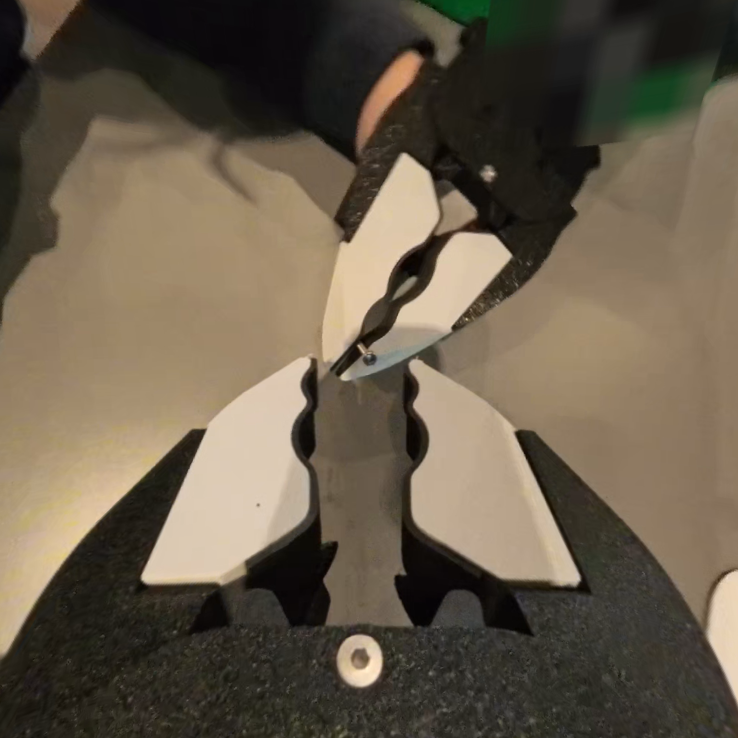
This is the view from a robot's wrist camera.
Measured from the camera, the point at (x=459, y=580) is 6.3 cm away.
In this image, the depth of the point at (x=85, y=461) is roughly 18.7 cm.
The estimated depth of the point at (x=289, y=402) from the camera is 10.1 cm.
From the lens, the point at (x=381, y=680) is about 4.4 cm away.
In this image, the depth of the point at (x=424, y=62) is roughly 15.2 cm.
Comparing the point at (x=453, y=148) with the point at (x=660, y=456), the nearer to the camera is the point at (x=453, y=148).
